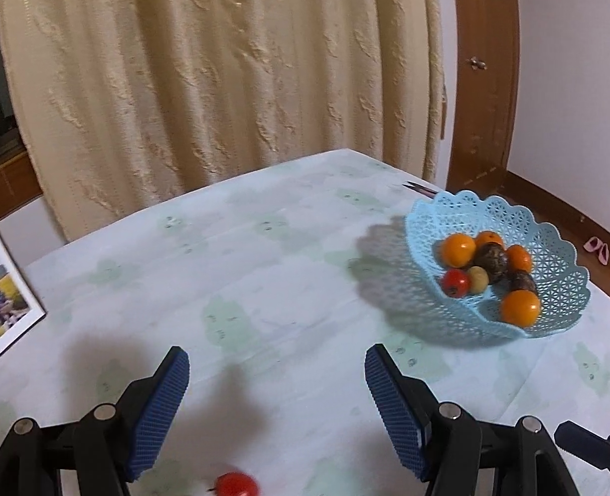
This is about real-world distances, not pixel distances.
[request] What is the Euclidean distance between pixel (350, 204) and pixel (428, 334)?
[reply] 0.238 m.
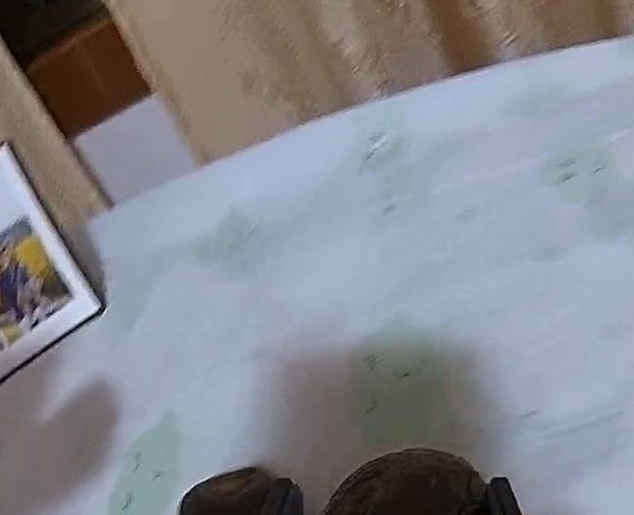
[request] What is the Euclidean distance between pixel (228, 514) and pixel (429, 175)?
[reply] 0.246 m.
